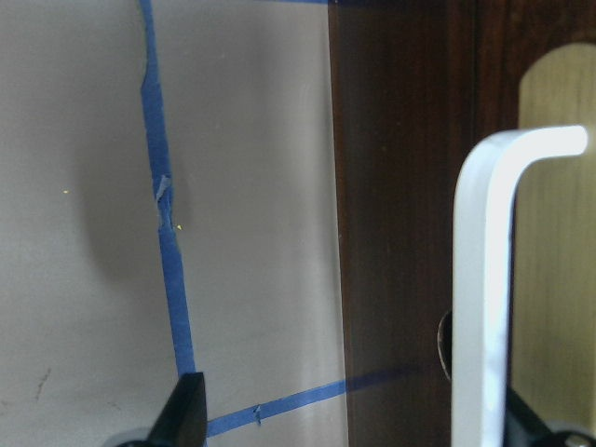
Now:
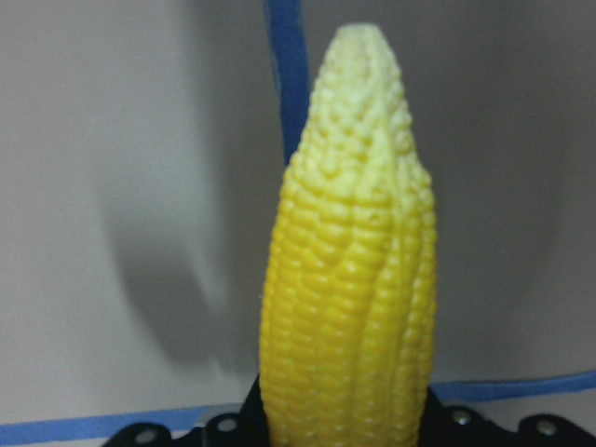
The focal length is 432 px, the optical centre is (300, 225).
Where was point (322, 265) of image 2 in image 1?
out of view
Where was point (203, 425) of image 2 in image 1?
on the gripper
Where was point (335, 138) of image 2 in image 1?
out of view
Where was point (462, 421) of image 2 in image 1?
on the gripper
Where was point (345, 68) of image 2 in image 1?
out of view
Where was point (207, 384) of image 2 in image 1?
out of view
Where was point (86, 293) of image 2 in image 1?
out of view
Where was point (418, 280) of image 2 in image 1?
out of view
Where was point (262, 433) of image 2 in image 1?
on the gripper
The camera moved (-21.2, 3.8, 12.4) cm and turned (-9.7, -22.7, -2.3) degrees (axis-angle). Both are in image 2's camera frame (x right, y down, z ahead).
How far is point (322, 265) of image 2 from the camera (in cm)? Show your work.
In image 1: out of view, so can't triangulate
Estimated depth ≈ 8.6 cm
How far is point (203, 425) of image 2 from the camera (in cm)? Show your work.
In image 1: it moves with the camera, so can't triangulate
Estimated depth ≈ 11.2 cm
